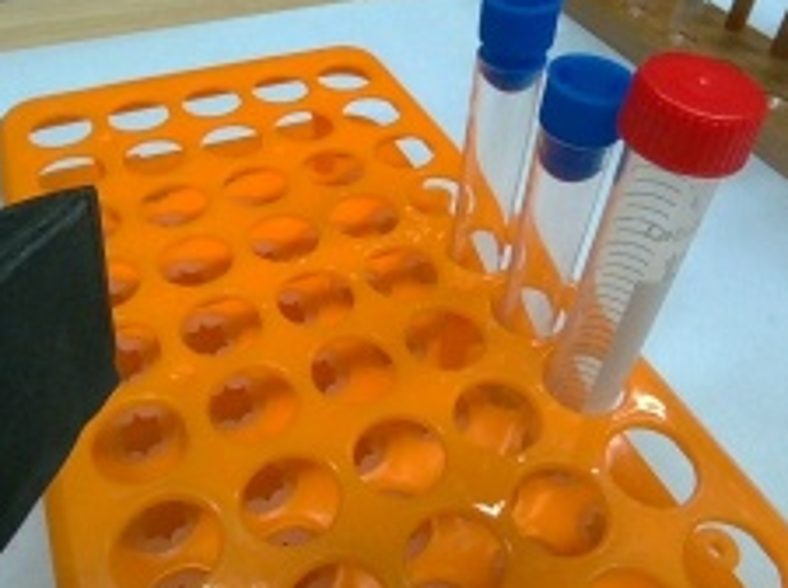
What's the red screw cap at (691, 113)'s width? 1.9 cm.
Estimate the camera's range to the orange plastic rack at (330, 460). 14.6 cm.
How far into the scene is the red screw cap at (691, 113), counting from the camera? 11.2 cm.
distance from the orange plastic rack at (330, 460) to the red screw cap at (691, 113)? 9.1 cm.
